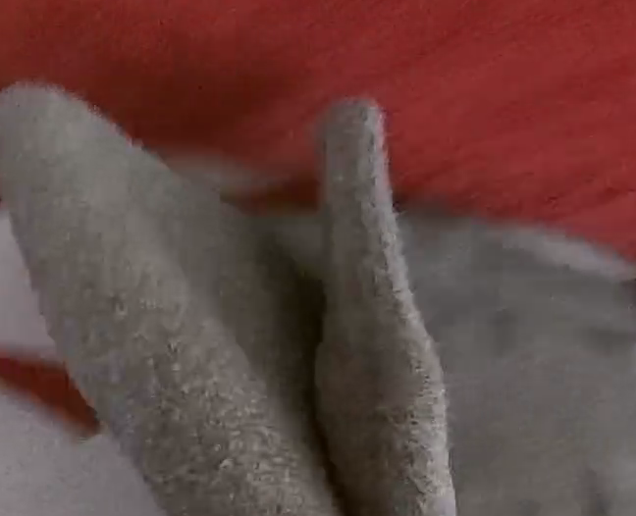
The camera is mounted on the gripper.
**Depth-wise, the spot at pixel [30, 200] or the spot at pixel [626, 433]: which comes first?**
the spot at pixel [30, 200]

**how far is the spot at pixel [30, 200] from the spot at pixel [626, 433] in real life
Answer in metres.**
approx. 0.23 m

**What's the spatial distance between the spot at pixel [425, 164] and the spot at pixel [590, 324]? Answer in metres.**
approx. 0.12 m

**Depth reading at the spot at pixel [607, 360]? Answer in metres.**
approx. 0.24 m

